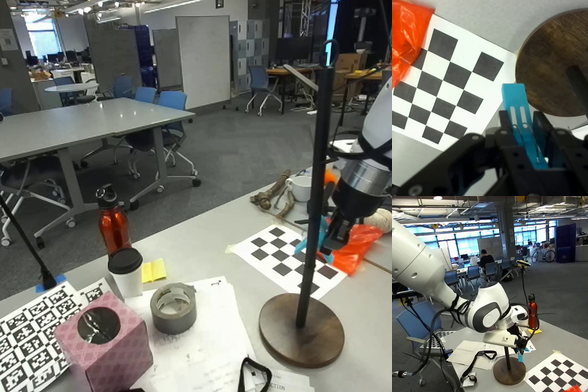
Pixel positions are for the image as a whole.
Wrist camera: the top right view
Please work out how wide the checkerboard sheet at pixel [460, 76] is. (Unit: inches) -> 6.9
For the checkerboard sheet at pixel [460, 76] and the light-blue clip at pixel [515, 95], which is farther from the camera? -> checkerboard sheet
